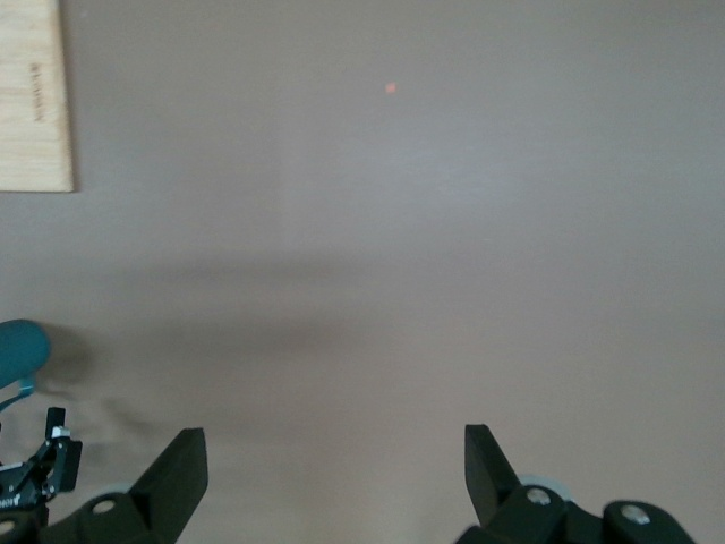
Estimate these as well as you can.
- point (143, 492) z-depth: 114 millimeters.
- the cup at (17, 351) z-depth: 550 millimeters.
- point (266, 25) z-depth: 540 millimeters.
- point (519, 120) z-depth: 555 millimeters.
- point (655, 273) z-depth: 581 millimeters.
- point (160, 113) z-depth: 555 millimeters.
